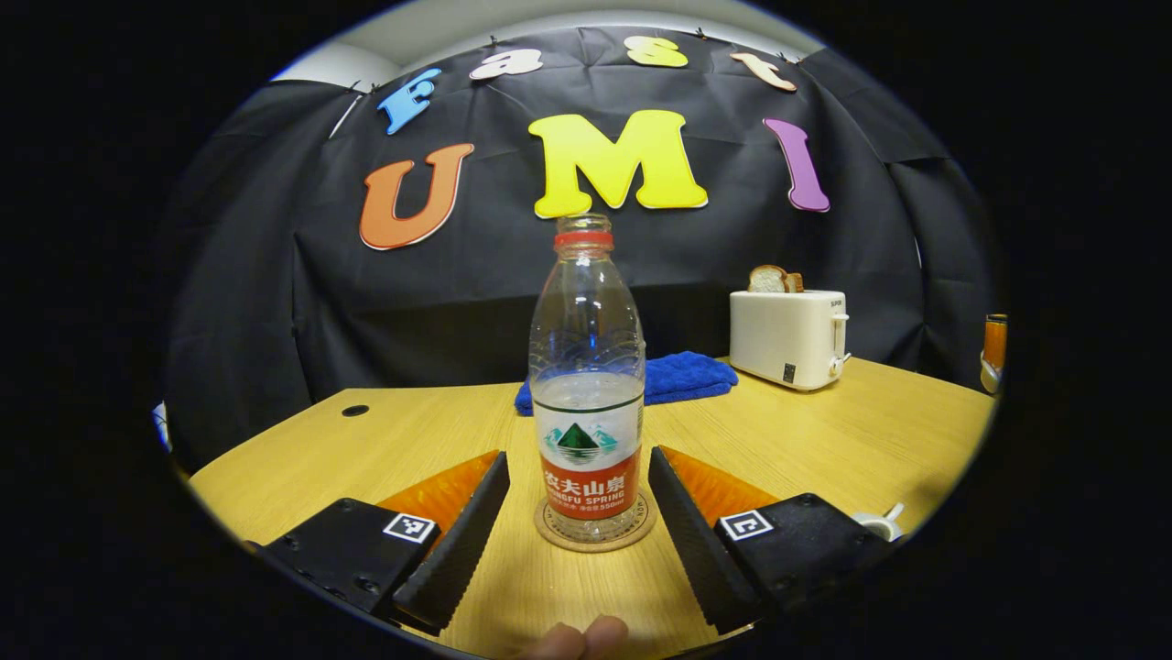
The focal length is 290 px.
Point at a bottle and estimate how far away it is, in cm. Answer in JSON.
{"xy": [588, 358], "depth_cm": 12.6}
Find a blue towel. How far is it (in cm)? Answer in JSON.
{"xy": [685, 374], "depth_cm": 39.9}
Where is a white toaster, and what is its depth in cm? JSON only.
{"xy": [787, 346], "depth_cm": 32.8}
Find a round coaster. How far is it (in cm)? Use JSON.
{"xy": [645, 511], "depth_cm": 17.0}
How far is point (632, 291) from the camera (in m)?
0.510
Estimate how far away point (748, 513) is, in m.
0.068
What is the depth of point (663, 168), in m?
0.473
